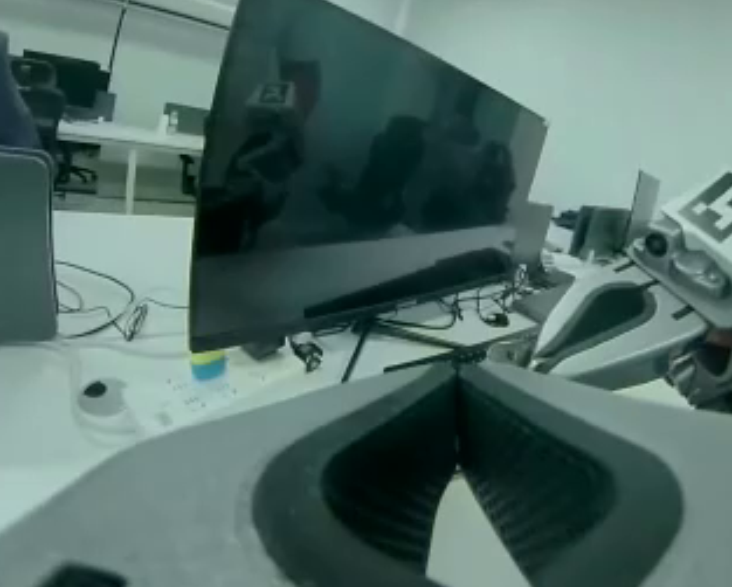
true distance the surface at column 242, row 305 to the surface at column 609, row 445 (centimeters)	37.2
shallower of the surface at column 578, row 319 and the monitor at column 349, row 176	surface at column 578, row 319
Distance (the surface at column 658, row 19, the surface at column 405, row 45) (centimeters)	254.3
